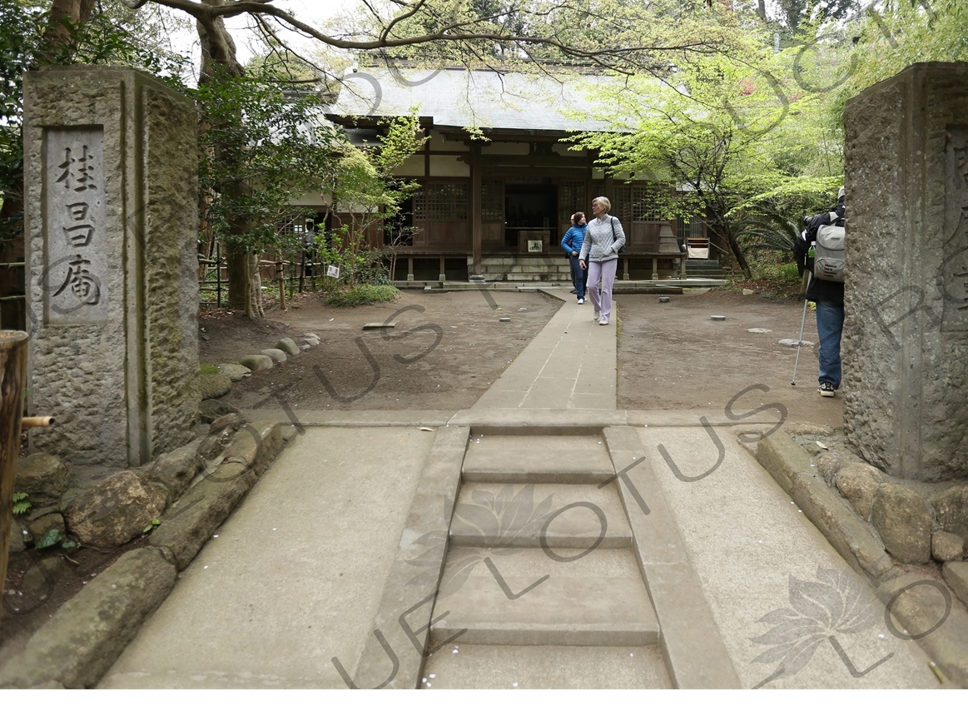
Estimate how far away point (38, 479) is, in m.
2.984
